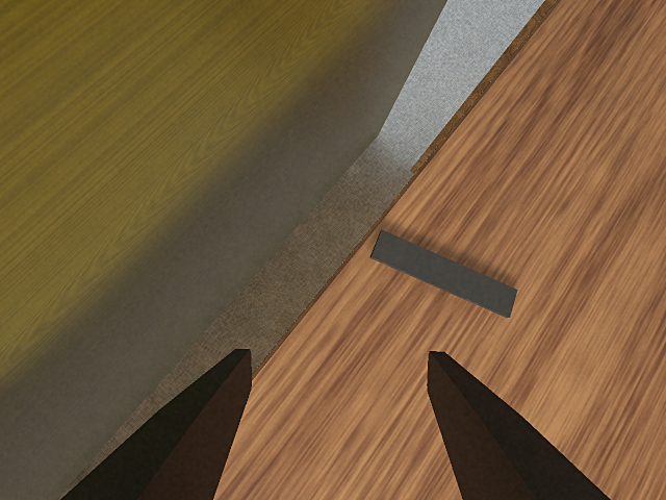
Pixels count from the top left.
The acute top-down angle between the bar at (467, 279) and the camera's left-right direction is 22 deg.
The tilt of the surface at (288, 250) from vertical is 90 deg.
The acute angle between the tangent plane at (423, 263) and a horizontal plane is 0 deg.
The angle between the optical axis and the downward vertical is 16 deg.
